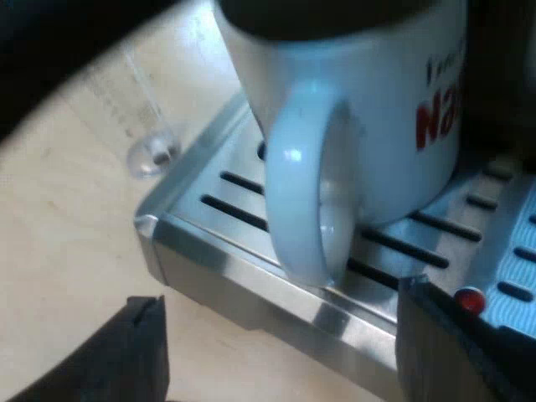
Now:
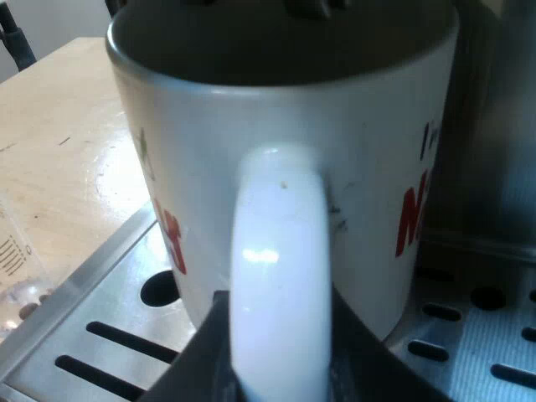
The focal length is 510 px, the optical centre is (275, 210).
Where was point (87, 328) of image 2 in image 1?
[221, 176]
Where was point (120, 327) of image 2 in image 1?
[245, 177]
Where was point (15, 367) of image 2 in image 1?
[172, 202]
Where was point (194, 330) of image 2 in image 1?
[301, 181]
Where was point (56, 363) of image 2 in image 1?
[201, 200]
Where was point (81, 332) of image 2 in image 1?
[217, 179]
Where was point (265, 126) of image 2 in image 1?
[375, 45]
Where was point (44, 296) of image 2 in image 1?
[171, 147]
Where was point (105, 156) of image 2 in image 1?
[203, 19]
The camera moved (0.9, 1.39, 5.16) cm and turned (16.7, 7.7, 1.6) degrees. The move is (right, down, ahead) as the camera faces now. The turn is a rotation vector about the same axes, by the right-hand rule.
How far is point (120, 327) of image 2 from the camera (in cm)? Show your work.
In image 1: (245, 177)
Lens distortion: small
Corrected for the turn = (245, 177) rotated by (-16.7, -7.7, -1.6) degrees = (174, 331)
Parallax in x = 174 - 120 = 54 px
Pixels from centre = 174 - 275 = -101 px
Depth = (focal length * move right - pixels from centre * move ahead) / parallax = (510 * 0.9 - (-101) * 5.16) / 54 = (459 - (-521.16)) / 54 = 980.16 / 54 = 18.2 cm
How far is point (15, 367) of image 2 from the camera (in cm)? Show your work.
In image 1: (172, 202)
Lens distortion: small
Corrected for the turn = (172, 202) rotated by (-16.7, -7.7, -1.6) degrees = (94, 361)
Parallax in x = 94 - 15 = 79 px
Pixels from centre = 94 - 275 = -181 px
Depth = (focal length * move right - pixels from centre * move ahead) / parallax = (510 * 0.9 - (-181) * 5.16) / 79 = (459 - (-933.96)) / 79 = 1392.96 / 79 = 17.6 cm
